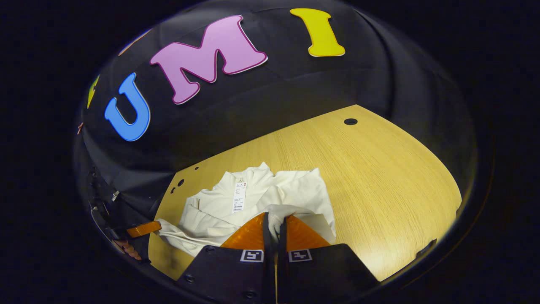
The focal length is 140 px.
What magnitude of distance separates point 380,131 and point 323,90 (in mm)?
296

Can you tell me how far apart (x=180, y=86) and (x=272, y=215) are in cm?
50.2

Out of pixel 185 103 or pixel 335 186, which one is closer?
pixel 335 186

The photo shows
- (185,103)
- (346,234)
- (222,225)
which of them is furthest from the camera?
(185,103)

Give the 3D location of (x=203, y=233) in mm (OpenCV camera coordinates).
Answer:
(-186, 243, 279)

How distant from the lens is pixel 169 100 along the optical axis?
1.150ft

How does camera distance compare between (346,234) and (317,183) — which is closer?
(346,234)

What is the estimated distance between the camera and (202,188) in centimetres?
47.5

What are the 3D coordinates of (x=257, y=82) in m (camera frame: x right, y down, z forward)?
(-0.047, -0.285, 0.403)

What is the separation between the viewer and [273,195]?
0.303m

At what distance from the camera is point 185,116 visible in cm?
43.2

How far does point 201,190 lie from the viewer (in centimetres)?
46.9

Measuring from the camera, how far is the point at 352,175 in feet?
0.934

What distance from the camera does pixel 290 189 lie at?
315 millimetres

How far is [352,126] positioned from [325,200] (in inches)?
13.59

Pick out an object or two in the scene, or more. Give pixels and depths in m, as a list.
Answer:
- table (379, 177): 0.238 m
- garment (219, 207): 0.361 m

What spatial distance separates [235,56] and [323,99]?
0.406 m

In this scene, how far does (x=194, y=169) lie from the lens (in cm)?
63.1
